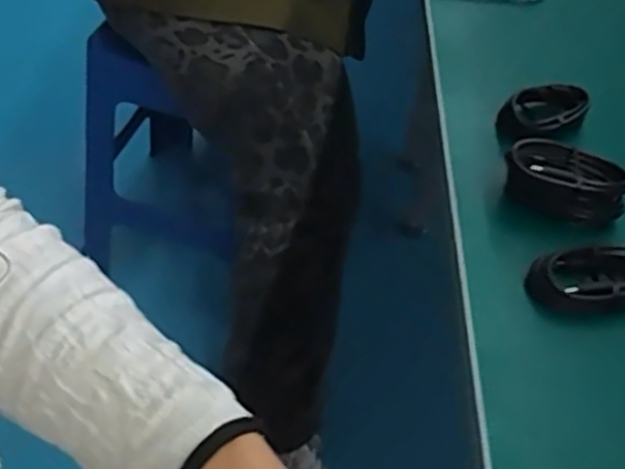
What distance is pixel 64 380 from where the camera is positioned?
0.33 meters

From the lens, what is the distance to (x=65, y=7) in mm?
1975

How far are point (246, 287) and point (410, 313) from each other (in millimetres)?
538

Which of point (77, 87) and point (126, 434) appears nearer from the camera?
point (126, 434)

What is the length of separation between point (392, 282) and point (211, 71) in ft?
2.23

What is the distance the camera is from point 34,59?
6.511ft

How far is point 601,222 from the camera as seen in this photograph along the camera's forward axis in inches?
18.50

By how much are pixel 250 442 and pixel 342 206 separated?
634 mm

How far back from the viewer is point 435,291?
4.471 feet

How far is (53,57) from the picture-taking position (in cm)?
198.7

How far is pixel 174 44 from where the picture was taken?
854 mm

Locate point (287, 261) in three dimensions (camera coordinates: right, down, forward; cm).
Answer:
(-3.1, 3.2, 89.5)

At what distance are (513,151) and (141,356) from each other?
0.28 meters

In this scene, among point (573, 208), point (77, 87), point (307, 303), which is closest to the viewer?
point (573, 208)

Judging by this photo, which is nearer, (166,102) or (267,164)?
(267,164)

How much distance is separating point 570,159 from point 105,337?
312 millimetres

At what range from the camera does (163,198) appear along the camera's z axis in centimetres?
151.9

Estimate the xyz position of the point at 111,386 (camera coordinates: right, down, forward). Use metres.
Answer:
(-0.087, 0.065, 0.319)

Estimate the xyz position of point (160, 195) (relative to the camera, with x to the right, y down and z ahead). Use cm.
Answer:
(-31.8, -8.3, 151.8)

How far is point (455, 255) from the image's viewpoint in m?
0.45

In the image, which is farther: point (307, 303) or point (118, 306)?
point (307, 303)

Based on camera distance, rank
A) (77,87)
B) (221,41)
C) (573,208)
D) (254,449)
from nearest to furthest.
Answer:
(254,449) → (573,208) → (221,41) → (77,87)

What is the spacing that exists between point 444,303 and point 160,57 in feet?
2.36
